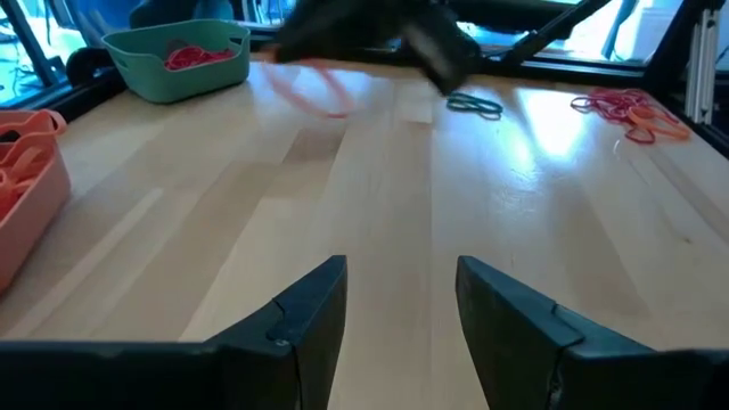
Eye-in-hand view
Question: How far is pixel (680, 162) located from pixel (660, 372) (millimetres)? No need to be exact. Number only.
Answer: 455

Question: What is the Euclidean distance between pixel (347, 238) and pixel (70, 89) (millimetres)? No need to be exact. Number only.
Answer: 370

Question: Check whether pixel (132, 222) lies at a greater depth than pixel (680, 162). Return a boolean.
Answer: False

Question: Does the camera see pixel (267, 57) at a greater distance than pixel (70, 89)? Return a boolean.
Answer: True

